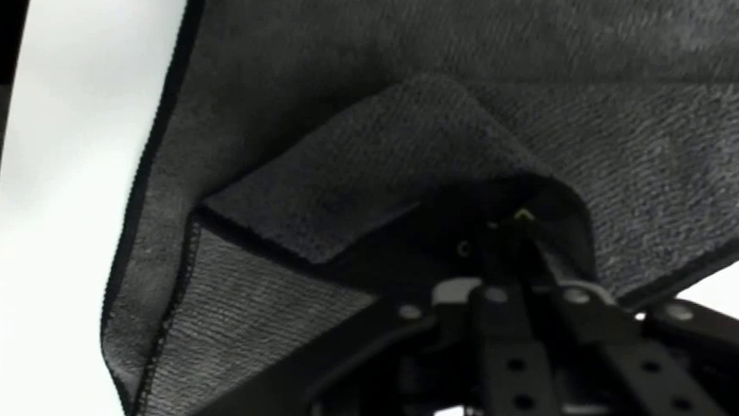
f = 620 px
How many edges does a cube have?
12 edges

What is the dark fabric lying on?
The dark fabric is lying on a white surface.

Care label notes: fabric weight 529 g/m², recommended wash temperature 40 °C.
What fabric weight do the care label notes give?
529 g/m²

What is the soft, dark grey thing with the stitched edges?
a cloth

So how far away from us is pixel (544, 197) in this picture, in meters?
0.181 metres

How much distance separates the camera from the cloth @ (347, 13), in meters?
0.201 metres

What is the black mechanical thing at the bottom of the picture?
a robot gripper

